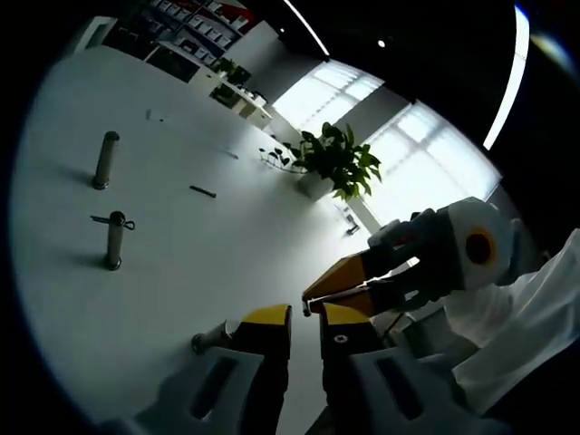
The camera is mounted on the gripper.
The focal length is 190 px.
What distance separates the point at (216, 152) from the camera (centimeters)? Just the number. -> 42.6
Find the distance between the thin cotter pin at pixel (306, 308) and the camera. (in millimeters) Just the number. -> 125
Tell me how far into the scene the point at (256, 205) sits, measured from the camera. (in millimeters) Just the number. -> 412
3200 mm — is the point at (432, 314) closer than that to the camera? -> Yes
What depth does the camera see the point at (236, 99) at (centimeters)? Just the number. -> 311.4
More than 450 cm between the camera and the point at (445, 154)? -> No
